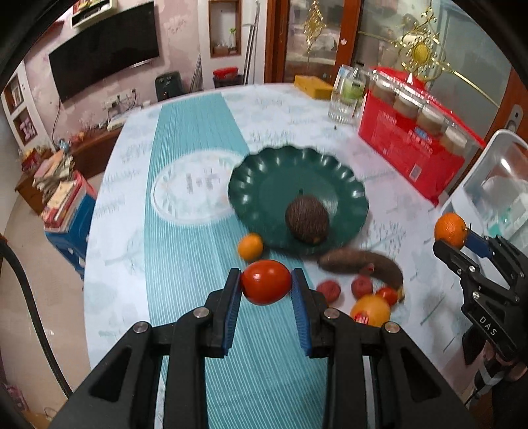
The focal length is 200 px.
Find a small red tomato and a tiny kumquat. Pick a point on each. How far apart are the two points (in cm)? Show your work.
Small red tomato: at (266, 285), depth ≈ 10.6 cm
Tiny kumquat: at (251, 246), depth ≈ 26.7 cm
Difference in the image plane ≈ 1.8 cm
Depth difference = 26.7 − 10.6 = 16.1 cm
Total distance = √(difference in the image plane² + depth difference²) = √(1.8² + 16.1²) = 16.2 cm
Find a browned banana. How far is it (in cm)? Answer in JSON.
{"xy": [360, 262], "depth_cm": 25.4}
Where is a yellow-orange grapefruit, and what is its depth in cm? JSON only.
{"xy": [370, 310], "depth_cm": 19.9}
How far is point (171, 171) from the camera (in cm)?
38.4
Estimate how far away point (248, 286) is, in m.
0.11
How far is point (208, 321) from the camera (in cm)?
7.2
